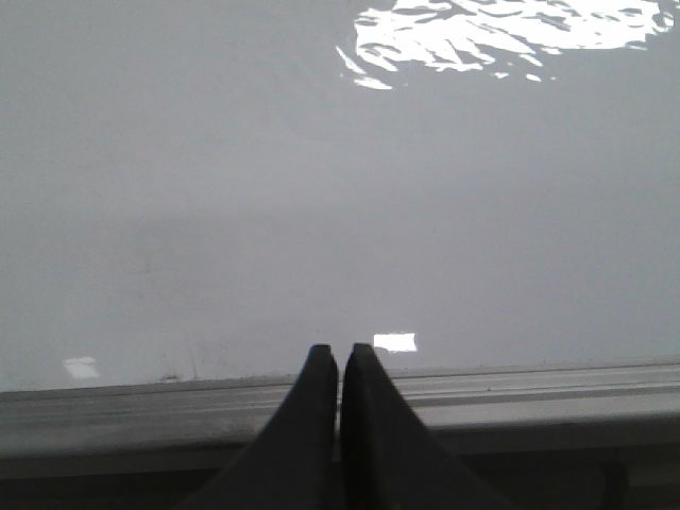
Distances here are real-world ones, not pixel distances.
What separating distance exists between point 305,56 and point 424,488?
0.150 metres

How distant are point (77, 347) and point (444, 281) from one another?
123mm

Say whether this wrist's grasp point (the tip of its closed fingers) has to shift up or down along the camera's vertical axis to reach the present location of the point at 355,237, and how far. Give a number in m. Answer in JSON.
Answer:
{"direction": "up", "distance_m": 0.032}

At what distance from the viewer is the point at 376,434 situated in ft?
0.255

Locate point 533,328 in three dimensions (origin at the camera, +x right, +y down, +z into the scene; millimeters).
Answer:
(63, 31, 171)

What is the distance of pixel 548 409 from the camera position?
16.2cm

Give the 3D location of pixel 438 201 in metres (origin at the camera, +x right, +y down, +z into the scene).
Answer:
(0.033, -0.011, 0.175)

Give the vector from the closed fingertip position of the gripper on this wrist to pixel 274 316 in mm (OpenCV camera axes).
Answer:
(-22, -6, 58)

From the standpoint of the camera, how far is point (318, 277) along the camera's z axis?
17.4 cm

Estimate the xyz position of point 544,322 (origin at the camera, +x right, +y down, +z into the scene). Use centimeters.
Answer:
(6.6, 2.9, 17.1)

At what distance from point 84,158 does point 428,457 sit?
6.16 inches

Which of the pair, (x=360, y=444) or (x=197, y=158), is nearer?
(x=360, y=444)

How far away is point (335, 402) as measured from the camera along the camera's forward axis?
0.288 feet

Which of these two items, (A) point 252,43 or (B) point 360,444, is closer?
(B) point 360,444

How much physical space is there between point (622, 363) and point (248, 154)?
0.140 meters

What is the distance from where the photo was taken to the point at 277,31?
0.596ft

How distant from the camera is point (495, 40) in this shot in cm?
18.3

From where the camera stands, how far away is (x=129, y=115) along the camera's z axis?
18.0 centimetres

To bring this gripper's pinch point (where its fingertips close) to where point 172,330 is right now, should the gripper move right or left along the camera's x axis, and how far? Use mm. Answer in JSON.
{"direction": "left", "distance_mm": 55}

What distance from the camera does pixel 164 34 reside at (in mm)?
182

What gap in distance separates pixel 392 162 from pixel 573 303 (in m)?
0.075

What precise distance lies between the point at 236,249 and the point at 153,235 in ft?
0.093

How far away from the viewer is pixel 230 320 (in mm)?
174

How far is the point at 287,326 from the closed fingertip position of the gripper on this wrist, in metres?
0.060
